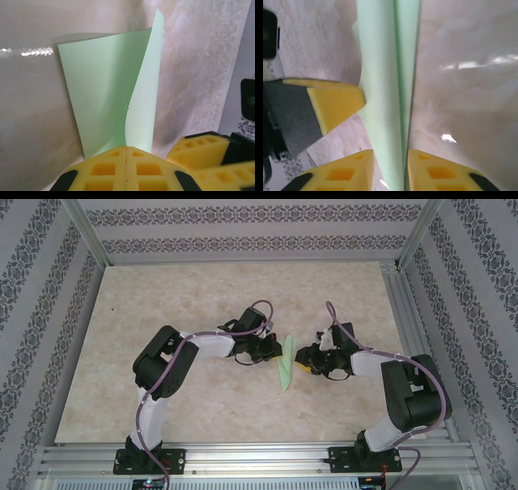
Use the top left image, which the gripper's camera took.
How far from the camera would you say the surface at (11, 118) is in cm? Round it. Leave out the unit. 6
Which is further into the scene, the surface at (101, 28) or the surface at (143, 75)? surface at (143, 75)
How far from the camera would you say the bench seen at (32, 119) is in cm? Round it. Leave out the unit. 7
